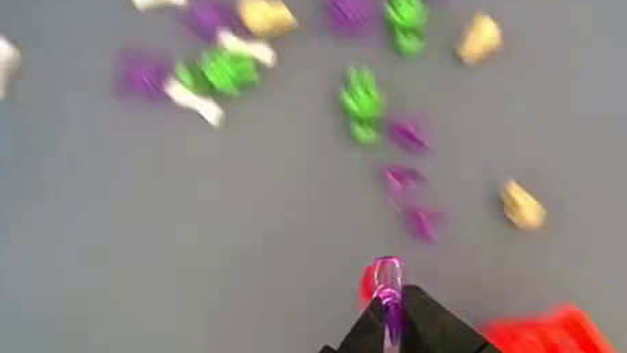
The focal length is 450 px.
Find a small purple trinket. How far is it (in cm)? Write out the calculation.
Location: (348, 8)
Edge pixels: (326, 10), (374, 10)
Size in pixels = 374 − 326 = 48 px
Real size ≈ 2.5 cm
Distance = focal length × real size ÷ size in pixels = 450 × 2.5 ÷ 48 = 23.4 cm
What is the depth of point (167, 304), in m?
0.210
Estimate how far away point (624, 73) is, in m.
0.255
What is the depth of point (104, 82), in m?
0.207
